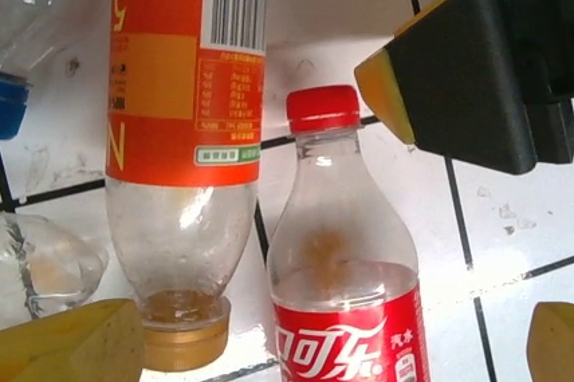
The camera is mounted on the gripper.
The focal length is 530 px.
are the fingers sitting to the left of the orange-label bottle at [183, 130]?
no
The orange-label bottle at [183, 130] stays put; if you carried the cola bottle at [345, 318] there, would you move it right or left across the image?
left
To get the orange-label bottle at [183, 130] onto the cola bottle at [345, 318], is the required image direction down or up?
down
